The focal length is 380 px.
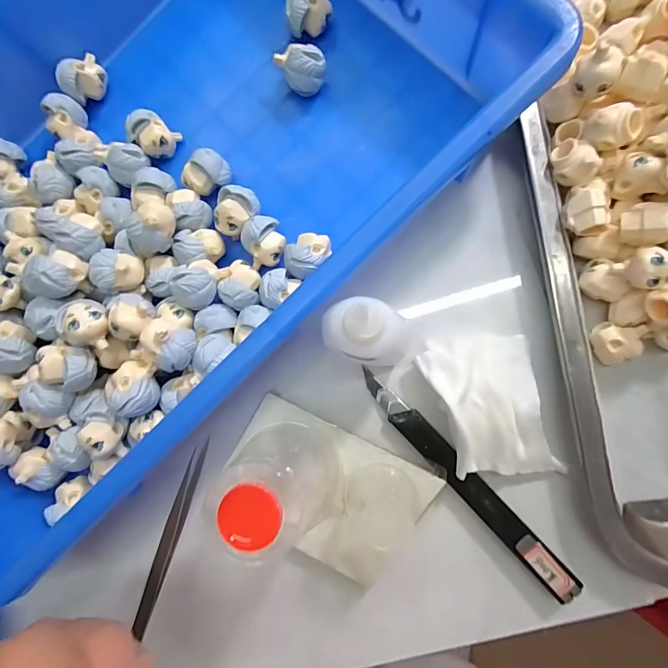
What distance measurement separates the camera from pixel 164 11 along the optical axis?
0.837 ft

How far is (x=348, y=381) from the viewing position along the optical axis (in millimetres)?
217

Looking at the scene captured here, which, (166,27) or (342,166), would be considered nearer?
(342,166)

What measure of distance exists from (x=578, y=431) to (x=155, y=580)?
0.805 feet

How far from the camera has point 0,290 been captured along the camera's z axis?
0.204 meters

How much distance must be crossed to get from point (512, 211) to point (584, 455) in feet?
0.445

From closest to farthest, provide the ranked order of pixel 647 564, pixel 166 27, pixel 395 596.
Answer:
pixel 647 564 → pixel 395 596 → pixel 166 27

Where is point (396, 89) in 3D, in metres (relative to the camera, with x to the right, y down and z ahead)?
(0.038, -0.148, 0.230)

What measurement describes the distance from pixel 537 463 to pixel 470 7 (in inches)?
9.08

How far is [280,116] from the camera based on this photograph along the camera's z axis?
239 millimetres

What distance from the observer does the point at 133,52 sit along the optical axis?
25.5cm

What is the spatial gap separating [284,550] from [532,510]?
0.137 meters

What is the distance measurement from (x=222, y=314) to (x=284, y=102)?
14.2 centimetres

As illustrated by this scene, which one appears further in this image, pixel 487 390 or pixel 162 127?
pixel 162 127

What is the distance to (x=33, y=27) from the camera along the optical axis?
8.55 inches

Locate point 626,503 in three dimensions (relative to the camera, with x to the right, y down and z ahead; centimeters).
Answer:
(15.3, 8.8, 19.8)

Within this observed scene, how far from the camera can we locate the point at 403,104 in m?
0.228

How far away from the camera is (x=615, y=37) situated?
20.1 centimetres

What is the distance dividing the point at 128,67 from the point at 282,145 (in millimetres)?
123

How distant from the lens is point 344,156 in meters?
0.231

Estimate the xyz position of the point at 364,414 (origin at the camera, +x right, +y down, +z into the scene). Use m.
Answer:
(0.018, 0.046, 0.217)

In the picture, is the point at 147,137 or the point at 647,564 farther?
the point at 147,137

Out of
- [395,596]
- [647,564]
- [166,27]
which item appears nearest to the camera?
[647,564]
